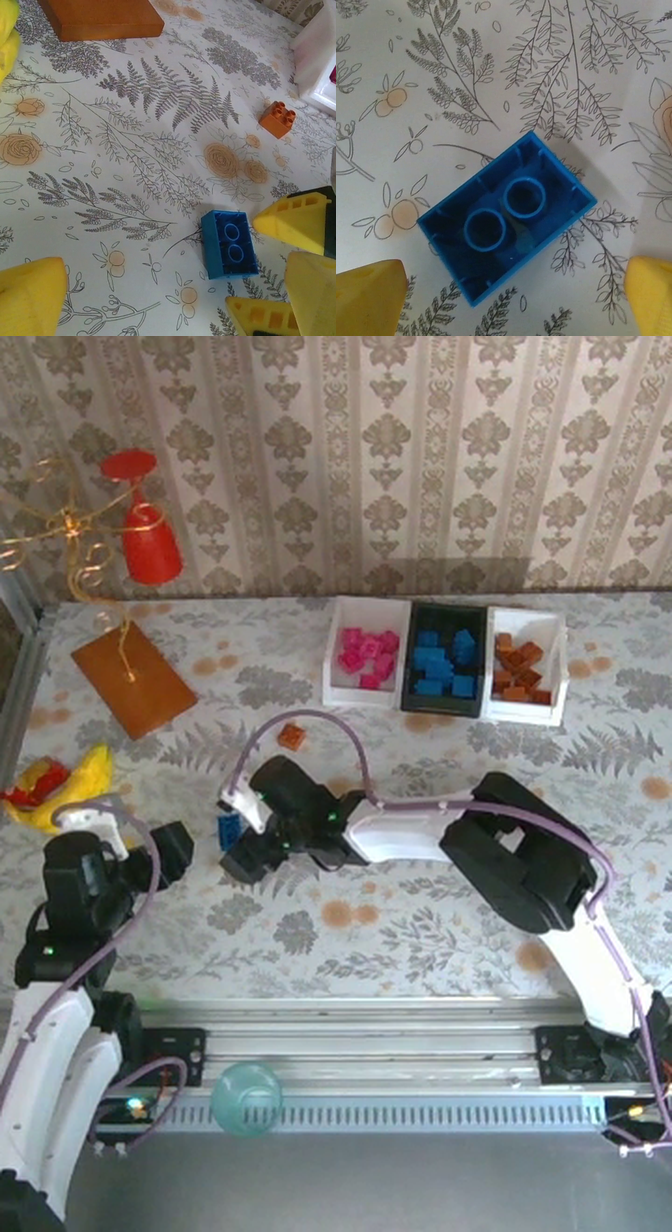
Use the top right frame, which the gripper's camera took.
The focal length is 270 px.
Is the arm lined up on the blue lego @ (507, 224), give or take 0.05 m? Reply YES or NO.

YES

